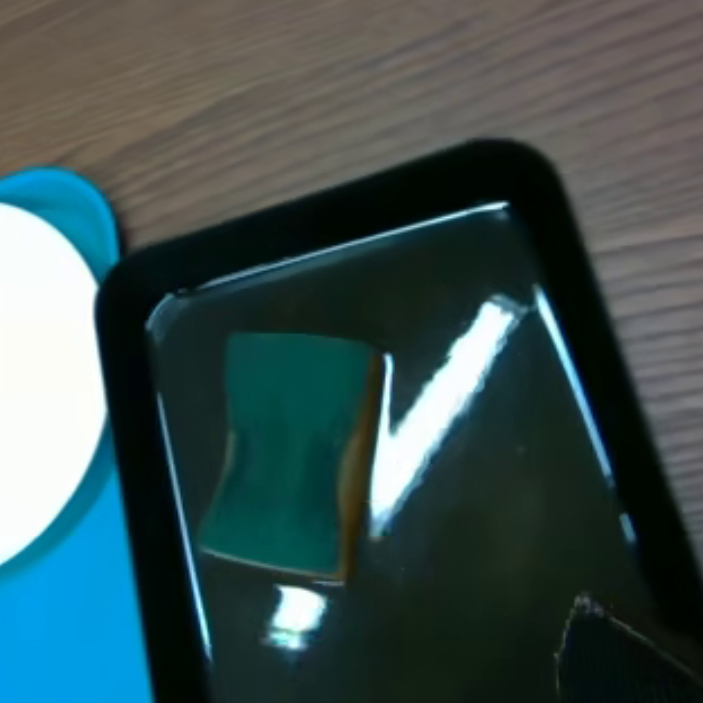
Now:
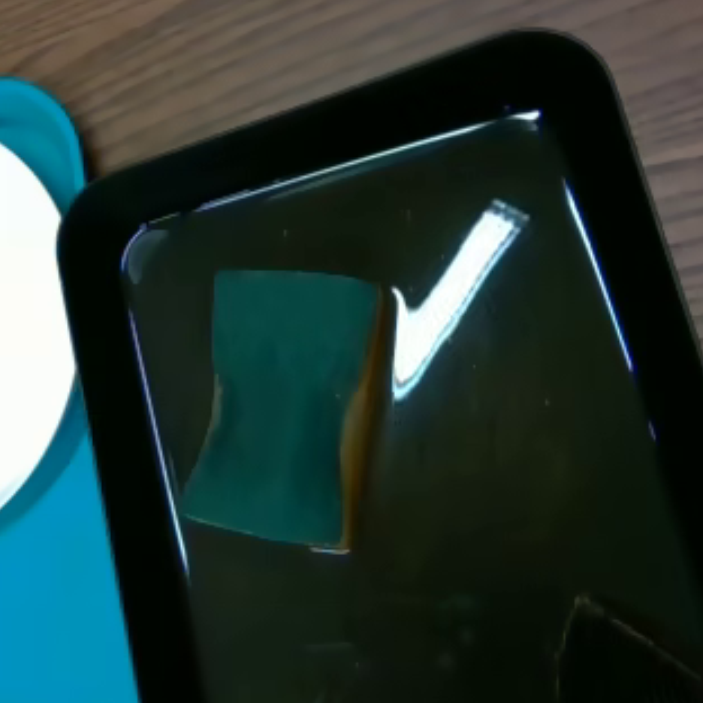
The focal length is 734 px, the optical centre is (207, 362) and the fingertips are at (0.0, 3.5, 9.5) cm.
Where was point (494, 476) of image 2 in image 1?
[473, 516]
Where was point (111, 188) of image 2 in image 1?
[141, 261]
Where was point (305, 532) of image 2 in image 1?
[306, 564]
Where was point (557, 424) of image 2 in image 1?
[529, 469]
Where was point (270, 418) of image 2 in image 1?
[276, 461]
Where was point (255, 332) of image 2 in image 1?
[264, 386]
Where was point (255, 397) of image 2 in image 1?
[263, 443]
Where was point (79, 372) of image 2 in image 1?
[110, 420]
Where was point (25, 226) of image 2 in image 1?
[61, 294]
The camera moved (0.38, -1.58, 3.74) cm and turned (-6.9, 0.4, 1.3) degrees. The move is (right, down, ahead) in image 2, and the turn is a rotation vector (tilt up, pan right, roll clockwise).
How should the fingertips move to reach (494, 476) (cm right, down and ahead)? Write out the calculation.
Match in image 1: (473, 516)
Lens distortion: small
With the camera's turn undone = (473, 516) rotated by (6.9, -0.4, -1.3) degrees = (465, 419)
Disparity in y = 419 - 476 = -57 px
Pixels from centre = 419 - 362 = 57 px
Depth = (focal length × move down - pixels from centre × move ahead) / disparity = (734 × (-1.58) - 57 × 3.74) / (-57) = (-1159.72 - 213.18) / (-57) = -1372.9 / (-57) = 24.1 cm
Right of the camera = (x - centre x) × depth / focal length = (494 - 207) × 24.1 / 734 = 9.4 cm
Down from the camera = (y - centre y) × depth / focal length = (476 - 362) × 24.1 / 734 = 3.7 cm
From the fingertips = (right, down, depth) - fingertips = (9.4, 3.7, 24.1) - (0.0, 3.5, 9.5) = (9.4, 0.2, 14.6) cm
If I closed now, would that point be between the fingertips? no
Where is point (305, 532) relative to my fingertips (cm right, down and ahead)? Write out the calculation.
Match in image 1: (306, 564)
Lens distortion: small
With the camera's turn undone = (306, 564) rotated by (6.9, -0.4, -1.3) degrees = (302, 469)
Disparity in y = 469 - 532 = -63 px
Pixels from centre = 469 - 362 = 107 px
Depth = (focal length × move down - pixels from centre × move ahead) / disparity = (734 × (-1.58) - 107 × 3.74) / (-63) = (-1159.72 - 400.18) / (-63) = -1559.9 / (-63) = 24.8 cm
Right of the camera = (x - centre x) × depth / focal length = (305 - 207) × 24.8 / 734 = 3.3 cm
Down from the camera = (y - centre y) × depth / focal length = (532 - 362) × 24.8 / 734 = 5.7 cm
From the fingertips = (right, down, depth) - fingertips = (3.3, 5.7, 24.8) - (0.0, 3.5, 9.5) = (3.3, 2.2, 15.3) cm
If I closed now, would that point be between the fingertips? no
